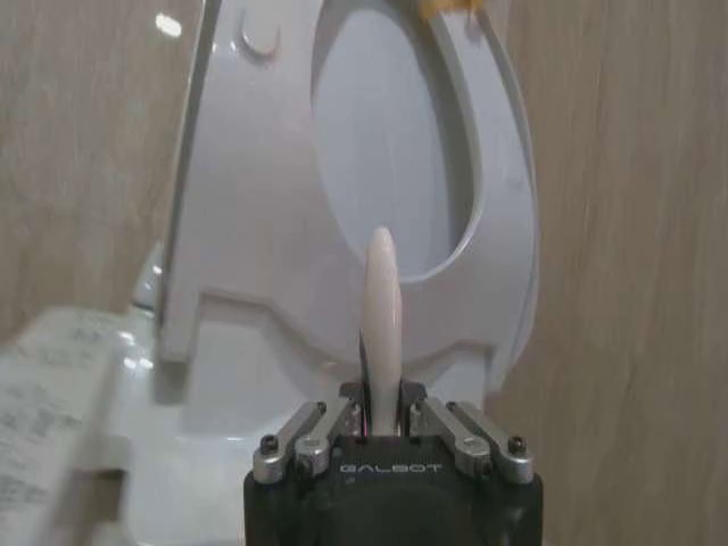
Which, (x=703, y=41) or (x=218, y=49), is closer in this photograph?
(x=218, y=49)

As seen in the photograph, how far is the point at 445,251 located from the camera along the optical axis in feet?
1.43

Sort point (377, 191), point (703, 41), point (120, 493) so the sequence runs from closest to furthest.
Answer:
1. point (120, 493)
2. point (377, 191)
3. point (703, 41)

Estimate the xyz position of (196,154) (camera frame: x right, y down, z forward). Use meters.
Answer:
(-0.137, -0.075, 0.297)

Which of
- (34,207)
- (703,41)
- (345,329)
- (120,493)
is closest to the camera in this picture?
(120,493)

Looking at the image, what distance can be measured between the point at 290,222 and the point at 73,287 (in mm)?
409

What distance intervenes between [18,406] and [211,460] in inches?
4.89

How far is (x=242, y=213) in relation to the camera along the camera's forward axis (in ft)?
1.03

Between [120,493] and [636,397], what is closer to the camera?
[120,493]

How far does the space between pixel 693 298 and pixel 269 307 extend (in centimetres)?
60.6

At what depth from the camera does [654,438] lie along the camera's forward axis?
560 millimetres

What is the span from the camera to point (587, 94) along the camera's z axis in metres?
0.74

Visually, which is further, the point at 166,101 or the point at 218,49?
the point at 166,101

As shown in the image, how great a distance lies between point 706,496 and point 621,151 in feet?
1.39

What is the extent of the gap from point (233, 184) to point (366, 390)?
7.70 inches

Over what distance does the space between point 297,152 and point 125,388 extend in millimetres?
201

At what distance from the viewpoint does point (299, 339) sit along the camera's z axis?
13.68 inches

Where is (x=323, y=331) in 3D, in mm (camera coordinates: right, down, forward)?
(-41, 37, 353)

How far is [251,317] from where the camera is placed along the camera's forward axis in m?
0.33

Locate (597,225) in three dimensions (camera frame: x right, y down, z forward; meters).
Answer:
(0.426, -0.074, 0.680)

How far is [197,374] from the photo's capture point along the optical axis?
0.31 metres

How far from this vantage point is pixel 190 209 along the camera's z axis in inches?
11.75

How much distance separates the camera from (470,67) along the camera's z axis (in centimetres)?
47.1
